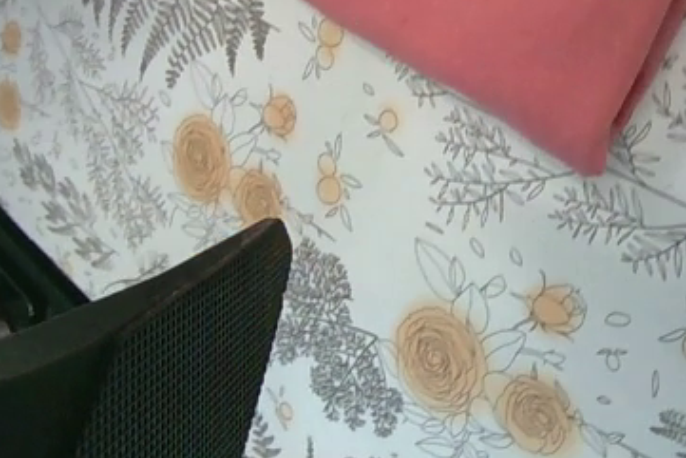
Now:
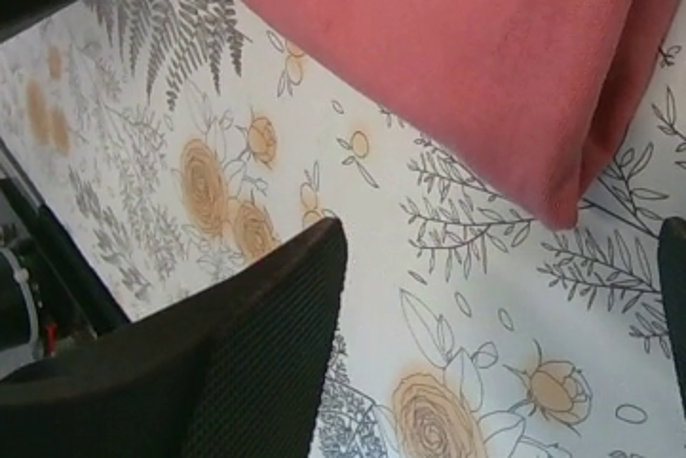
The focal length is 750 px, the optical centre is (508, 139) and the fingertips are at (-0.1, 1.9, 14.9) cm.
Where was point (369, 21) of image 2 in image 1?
[441, 21]
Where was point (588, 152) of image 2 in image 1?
[608, 126]
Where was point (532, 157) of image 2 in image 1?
[580, 126]
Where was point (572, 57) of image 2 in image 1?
[621, 58]
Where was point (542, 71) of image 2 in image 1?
[597, 65]
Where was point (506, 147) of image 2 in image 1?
[560, 119]
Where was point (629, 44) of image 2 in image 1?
[651, 52]
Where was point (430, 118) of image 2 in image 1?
[496, 95]
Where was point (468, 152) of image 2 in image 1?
[526, 122]
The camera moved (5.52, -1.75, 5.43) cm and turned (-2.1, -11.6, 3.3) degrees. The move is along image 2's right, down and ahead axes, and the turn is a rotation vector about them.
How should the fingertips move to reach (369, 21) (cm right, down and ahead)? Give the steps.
Same point in image 1: (441, 21)
Lens distortion: small
Without the rotation = (441, 21) rotated by (2.1, 11.6, -3.3) degrees = (586, -8)
Shift in x = 586 − 369 = 217 px
Pixels from centre = 586 − 508 = 78 px
Depth = (focal length × move right − pixels from centre × move ahead) ÷ shift = (750 × 5.52 − 78 × 5.43) ÷ 217 = (4140 − 423.54) ÷ 217 = 3716.46 ÷ 217 = 17.1 cm
Right of the camera = (x − centre x) × depth ÷ focal length = (369 − 508) × 17.1 ÷ 750 = -3.2 cm
Down from the camera = (y − centre y) × depth ÷ focal length = (21 − 139) × 17.1 ÷ 750 = -2.7 cm
From the fingertips = (right, down, depth) − fingertips = (-3.2, -2.7, 17.1) − (-0.1, 1.9, 14.9) = (-3.1, -4.6, 2.2) cm
If I closed now, would that point be between the fingertips? no
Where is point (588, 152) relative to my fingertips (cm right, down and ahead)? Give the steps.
Same point in image 1: (608, 126)
Lens distortion: small
Without the rotation = (608, 126) rotated by (2.1, 11.6, -3.3) degrees = (768, 86)
Shift in x = 768 − 588 = 180 px
Pixels from centre = 768 − 508 = 260 px
Depth = (focal length × move right − pixels from centre × move ahead) ÷ shift = (750 × 5.52 − 260 × 5.43) ÷ 180 = (4140 − 1411.8) ÷ 180 = 2728.2 ÷ 180 = 15.2 cm
Right of the camera = (x − centre x) × depth ÷ focal length = (588 − 508) × 15.2 ÷ 750 = 1.6 cm
Down from the camera = (y − centre y) × depth ÷ focal length = (152 − 139) × 15.2 ÷ 750 = 0.3 cm
From the fingertips = (right, down, depth) − fingertips = (1.6, 0.3, 15.2) − (-0.1, 1.9, 14.9) = (1.7, -1.6, 0.3) cm
If I closed now, would that point be between the fingertips? maybe
